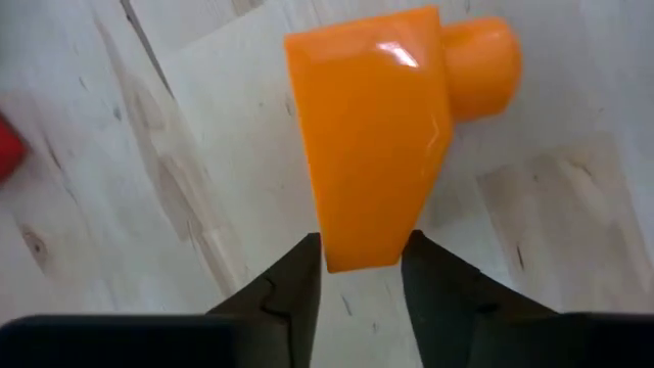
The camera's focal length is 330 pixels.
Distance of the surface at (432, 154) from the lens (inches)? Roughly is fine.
3 in, roughly.
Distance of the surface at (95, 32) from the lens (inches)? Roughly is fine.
5 in, roughly.
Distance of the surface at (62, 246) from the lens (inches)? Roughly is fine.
5 in, roughly.
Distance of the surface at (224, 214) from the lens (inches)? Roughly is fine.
5 in, roughly.
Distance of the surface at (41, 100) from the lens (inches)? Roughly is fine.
5 in, roughly.
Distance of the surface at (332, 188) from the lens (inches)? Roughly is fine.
3 in, roughly.
